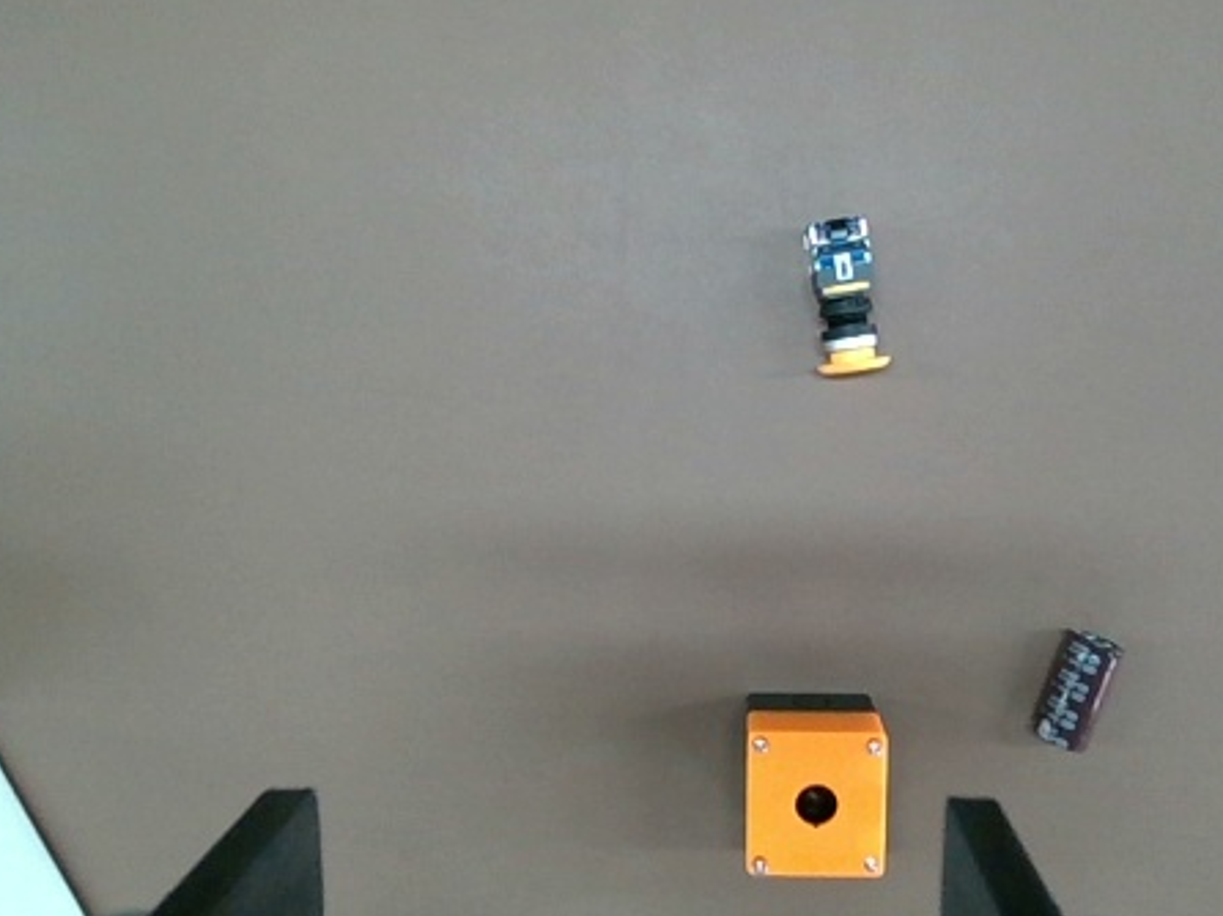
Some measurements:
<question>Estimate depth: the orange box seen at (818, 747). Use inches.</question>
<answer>approx. 21.7 inches</answer>
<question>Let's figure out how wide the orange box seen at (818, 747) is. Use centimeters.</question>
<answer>approx. 7.3 centimeters</answer>
